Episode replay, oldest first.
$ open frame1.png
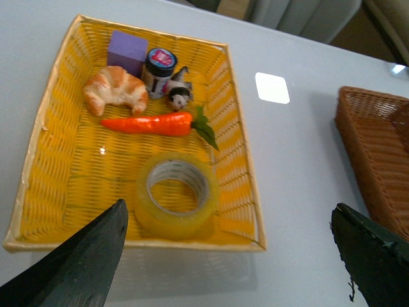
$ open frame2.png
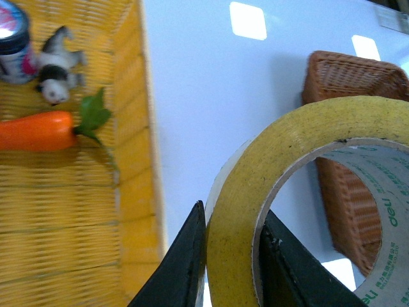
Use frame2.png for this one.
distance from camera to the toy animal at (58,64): 28.1 cm
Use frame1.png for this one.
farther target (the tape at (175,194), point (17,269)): the tape at (175,194)
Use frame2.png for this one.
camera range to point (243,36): 47.0 cm
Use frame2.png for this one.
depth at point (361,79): 47.9 cm
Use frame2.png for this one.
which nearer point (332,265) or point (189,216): point (189,216)
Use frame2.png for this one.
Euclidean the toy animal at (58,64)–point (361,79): 50.4 cm
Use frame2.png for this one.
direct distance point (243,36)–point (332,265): 41.5 cm
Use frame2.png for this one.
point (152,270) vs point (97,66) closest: point (152,270)
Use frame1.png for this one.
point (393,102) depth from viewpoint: 59.9 cm
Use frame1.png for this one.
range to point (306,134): 55.0 cm
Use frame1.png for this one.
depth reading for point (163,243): 28.8 cm
